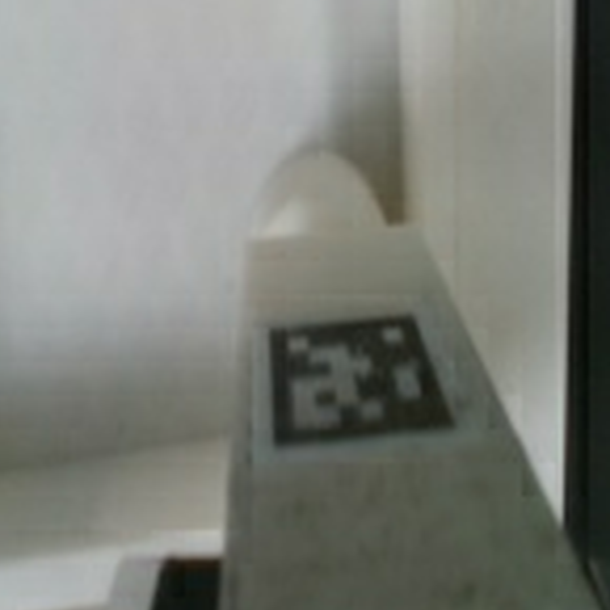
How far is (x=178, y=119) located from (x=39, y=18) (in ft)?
0.098

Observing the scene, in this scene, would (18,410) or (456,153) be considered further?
(18,410)

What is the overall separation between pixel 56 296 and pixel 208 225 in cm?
3.4

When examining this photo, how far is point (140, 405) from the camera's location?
0.500ft

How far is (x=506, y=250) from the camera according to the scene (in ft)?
0.403

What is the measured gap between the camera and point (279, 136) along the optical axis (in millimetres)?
143

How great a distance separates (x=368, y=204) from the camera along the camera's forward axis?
0.450 feet

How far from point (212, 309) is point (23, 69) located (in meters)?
0.048

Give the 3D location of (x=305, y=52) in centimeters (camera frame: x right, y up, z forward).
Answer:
(0.0, 3.0, 14.0)

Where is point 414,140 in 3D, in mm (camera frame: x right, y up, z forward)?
(22, 18, 130)

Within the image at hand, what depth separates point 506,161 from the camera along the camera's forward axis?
0.120 meters

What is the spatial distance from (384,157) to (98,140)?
6.1cm

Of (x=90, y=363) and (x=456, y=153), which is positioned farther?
(x=90, y=363)

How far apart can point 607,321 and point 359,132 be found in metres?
0.065

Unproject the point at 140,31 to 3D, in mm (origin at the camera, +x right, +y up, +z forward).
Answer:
(-34, 32, 138)

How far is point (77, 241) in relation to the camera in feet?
0.477

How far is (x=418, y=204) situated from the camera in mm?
127

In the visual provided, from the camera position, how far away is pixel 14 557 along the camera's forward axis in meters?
0.136

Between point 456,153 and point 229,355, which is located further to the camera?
point 229,355

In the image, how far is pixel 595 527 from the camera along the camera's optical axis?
0.164 metres
